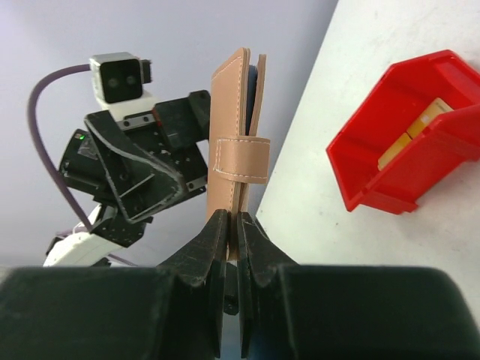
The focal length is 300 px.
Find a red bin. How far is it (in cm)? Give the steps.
Location: (412, 82)
Edge pixels: (372, 90), (442, 178)
Size in pixels = sqrt((442 - 372)^2 + (178 - 90)^2) = 112 px
Actual size: about 13.0 cm
Depth = focal length * actual size / size in pixels = 300 * 13.0 / 112 = 34.8 cm
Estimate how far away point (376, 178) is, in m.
0.318
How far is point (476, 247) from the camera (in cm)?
27.9
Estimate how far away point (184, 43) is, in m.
0.723
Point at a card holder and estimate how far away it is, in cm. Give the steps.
Location: (238, 154)
Edge pixels: (235, 258), (243, 48)
Size in pixels = sqrt((243 - 235)^2 + (258 - 48)^2) = 210 px
Actual size: about 9.6 cm
Depth = focal length * actual size / size in pixels = 300 * 9.6 / 210 = 13.7 cm
